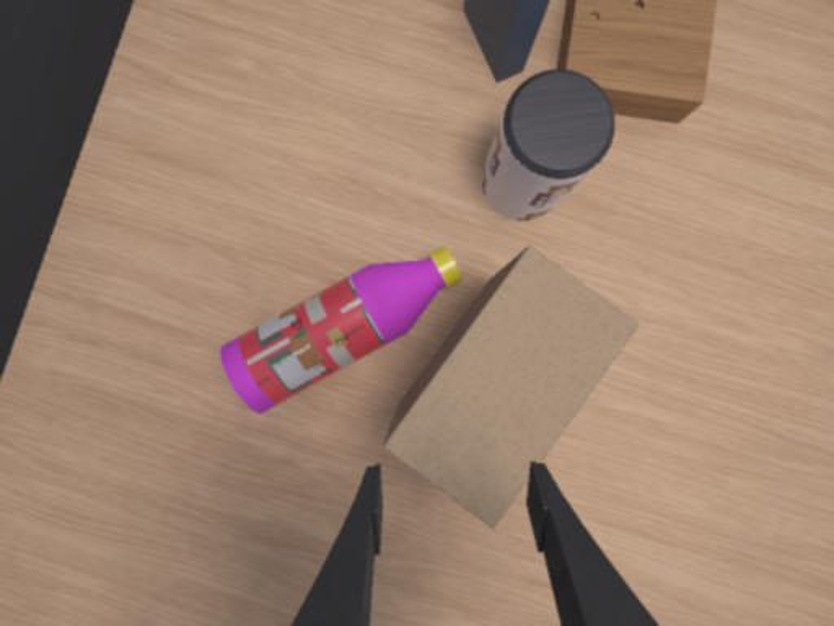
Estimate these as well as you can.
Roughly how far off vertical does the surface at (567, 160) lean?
Roughly 89 deg
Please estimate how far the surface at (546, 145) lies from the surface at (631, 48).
Roughly 16 cm
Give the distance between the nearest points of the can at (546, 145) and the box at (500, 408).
Roughly 5 cm
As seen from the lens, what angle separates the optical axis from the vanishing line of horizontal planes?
Roughly 87 deg
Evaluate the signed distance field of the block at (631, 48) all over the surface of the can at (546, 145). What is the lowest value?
Roughly 3 cm
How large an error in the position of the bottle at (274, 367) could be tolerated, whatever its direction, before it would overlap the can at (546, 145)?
Roughly 5 cm
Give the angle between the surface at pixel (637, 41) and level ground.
Roughly 0 deg
